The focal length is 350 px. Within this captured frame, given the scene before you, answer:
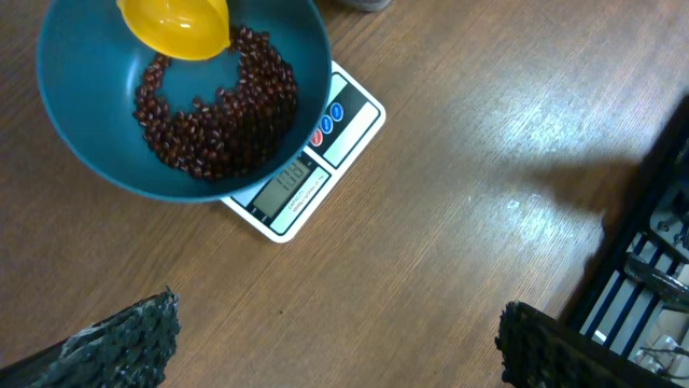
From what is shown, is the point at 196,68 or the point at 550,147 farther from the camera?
the point at 550,147

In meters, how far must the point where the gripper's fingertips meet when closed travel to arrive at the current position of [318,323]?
0.220

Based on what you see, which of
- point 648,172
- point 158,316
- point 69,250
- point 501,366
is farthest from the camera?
point 648,172

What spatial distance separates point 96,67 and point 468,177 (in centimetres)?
32.0

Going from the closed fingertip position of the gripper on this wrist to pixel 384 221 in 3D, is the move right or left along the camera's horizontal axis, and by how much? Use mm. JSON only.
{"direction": "right", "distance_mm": 37}

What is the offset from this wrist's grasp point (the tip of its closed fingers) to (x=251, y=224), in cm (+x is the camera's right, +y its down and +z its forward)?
(-8.0, -0.8, 20.6)

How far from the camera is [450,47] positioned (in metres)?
0.348

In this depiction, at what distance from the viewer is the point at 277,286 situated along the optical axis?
0.299m

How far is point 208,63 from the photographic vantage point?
0.292 m

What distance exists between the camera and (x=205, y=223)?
0.968 ft

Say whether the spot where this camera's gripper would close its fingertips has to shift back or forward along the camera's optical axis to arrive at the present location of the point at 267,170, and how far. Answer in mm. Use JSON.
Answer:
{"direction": "forward", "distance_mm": 174}

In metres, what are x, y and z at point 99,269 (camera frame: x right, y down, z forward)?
(-0.198, 0.060, 0.279)

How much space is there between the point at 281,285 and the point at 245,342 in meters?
0.054

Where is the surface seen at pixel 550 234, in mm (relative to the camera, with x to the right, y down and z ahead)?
(202, 39, 342)

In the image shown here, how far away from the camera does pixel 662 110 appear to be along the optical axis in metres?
0.379

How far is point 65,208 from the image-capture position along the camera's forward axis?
28.0cm

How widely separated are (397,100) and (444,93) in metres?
0.048

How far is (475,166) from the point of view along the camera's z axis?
33.8cm

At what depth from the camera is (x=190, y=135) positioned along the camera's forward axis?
0.284 meters

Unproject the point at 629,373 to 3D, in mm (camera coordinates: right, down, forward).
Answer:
(49, 31, 60)

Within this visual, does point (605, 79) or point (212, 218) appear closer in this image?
point (212, 218)

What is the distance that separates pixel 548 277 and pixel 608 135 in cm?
16.7

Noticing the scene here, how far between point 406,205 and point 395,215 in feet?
0.045

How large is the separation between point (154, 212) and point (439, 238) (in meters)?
0.251

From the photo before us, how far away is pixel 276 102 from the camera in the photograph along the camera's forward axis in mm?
293

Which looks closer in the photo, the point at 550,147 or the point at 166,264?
the point at 166,264

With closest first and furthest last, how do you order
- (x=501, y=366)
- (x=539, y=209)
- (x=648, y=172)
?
(x=501, y=366) < (x=539, y=209) < (x=648, y=172)
